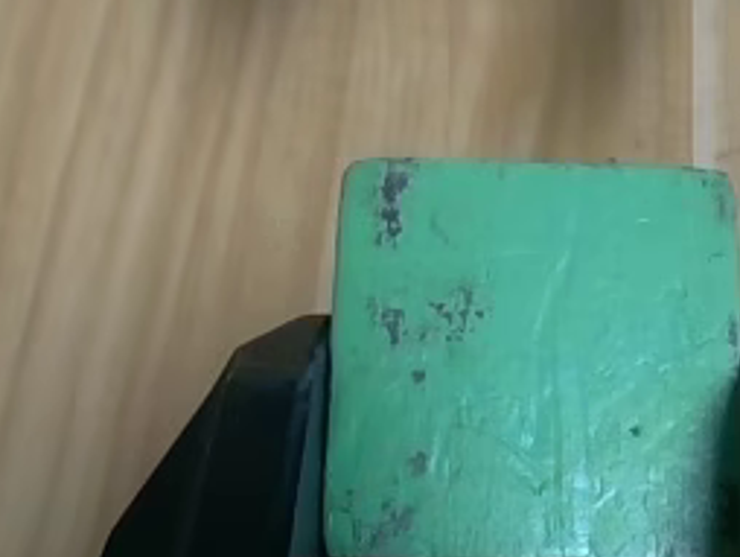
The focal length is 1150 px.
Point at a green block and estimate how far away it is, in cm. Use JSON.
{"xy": [537, 430], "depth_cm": 10.6}
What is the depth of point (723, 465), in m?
0.11
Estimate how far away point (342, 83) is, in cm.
26.0
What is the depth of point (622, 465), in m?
0.11
